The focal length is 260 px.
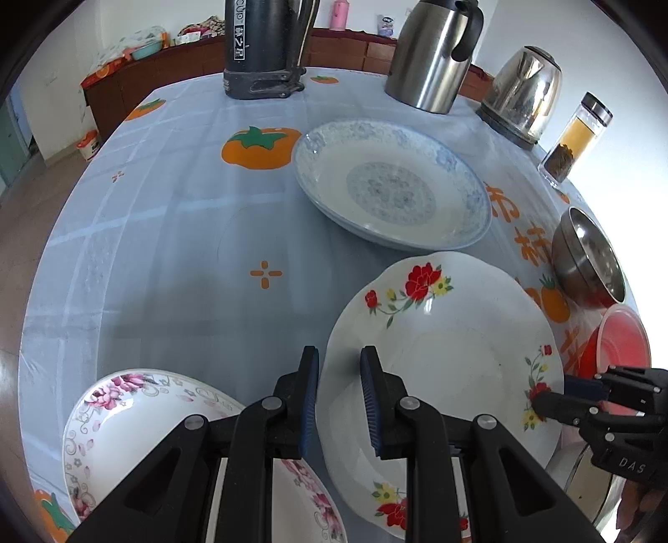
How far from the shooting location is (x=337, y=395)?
0.11 metres

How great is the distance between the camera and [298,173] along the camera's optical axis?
16.9 centimetres

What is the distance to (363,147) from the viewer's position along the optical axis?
0.23m

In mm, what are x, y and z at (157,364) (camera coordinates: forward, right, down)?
(125, -110, 47)

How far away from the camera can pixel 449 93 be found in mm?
318

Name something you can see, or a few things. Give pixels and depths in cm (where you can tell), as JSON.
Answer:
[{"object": "blue-patterned plate", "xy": [392, 188], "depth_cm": 21.5}, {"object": "steel bowl", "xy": [589, 255]}, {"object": "pink-flowered plate", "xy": [138, 425], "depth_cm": 9.9}, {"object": "glass jar", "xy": [575, 138]}, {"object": "kettle", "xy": [521, 92]}, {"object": "dark thermos", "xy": [262, 45]}]

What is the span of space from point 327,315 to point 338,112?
28.6cm

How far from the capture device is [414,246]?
0.500ft

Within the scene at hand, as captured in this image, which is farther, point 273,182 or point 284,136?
point 284,136

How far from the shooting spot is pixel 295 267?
16.9 cm

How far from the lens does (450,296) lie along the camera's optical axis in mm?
158

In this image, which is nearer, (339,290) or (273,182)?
(339,290)

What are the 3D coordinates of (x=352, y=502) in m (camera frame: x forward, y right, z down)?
(0.086, 0.007, 0.097)

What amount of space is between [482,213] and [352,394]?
0.18 meters

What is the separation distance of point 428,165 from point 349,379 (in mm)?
225

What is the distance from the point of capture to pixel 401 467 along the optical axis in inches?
4.51

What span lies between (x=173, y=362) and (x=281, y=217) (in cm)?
12.8

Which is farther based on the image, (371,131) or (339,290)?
(371,131)
